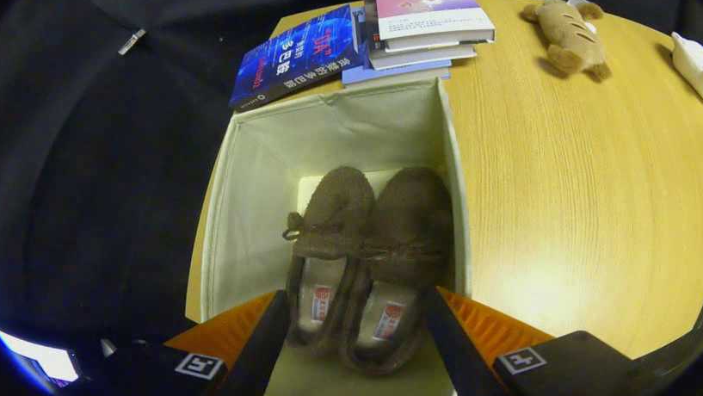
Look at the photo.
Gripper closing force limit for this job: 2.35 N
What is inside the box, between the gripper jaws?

A pair of brown shoes

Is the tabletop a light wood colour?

Yes, it is.

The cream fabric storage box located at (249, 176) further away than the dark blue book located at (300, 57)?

No.

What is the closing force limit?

The closing force limit is 2.35 N.

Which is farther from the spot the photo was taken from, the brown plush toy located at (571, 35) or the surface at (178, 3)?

The surface at (178, 3).

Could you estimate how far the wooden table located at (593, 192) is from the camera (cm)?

26.2 cm.

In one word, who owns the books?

Can't tell from the photo.

